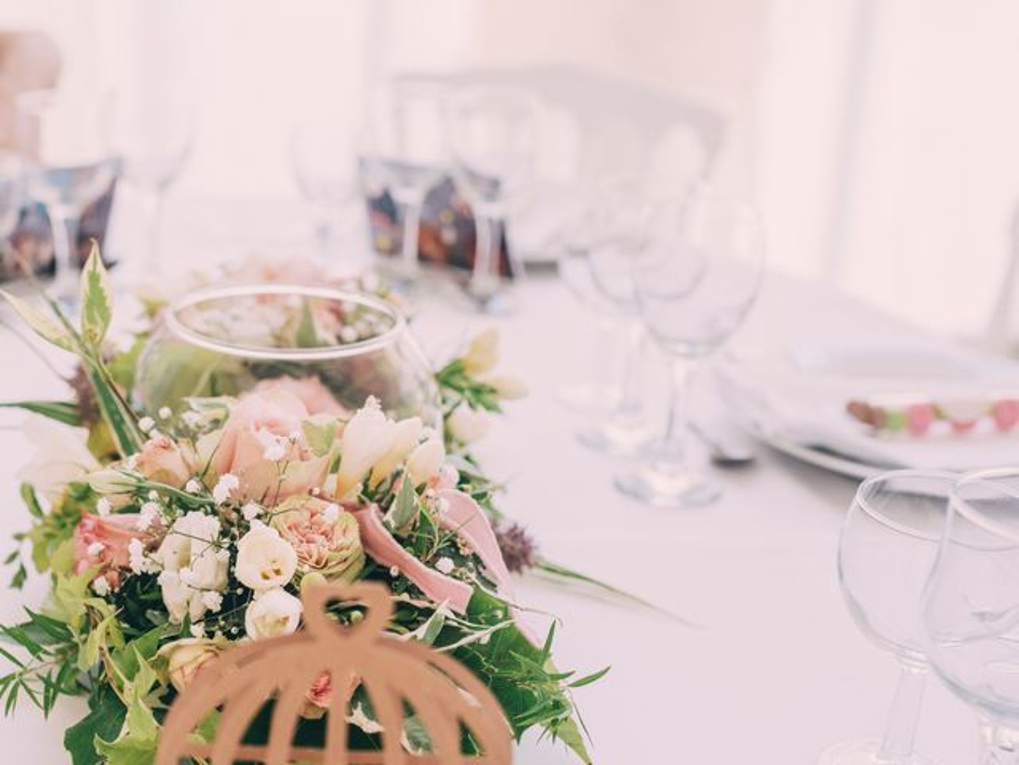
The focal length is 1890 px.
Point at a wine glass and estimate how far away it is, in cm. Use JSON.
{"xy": [691, 319], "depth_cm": 115.1}
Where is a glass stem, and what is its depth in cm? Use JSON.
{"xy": [677, 418], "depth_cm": 116.9}
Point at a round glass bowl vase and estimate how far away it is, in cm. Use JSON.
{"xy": [287, 351], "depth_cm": 89.8}
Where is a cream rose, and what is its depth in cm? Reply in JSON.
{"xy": [266, 448], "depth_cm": 84.8}
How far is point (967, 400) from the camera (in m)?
1.210
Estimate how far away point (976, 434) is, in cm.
120.7
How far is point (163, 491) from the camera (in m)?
0.852
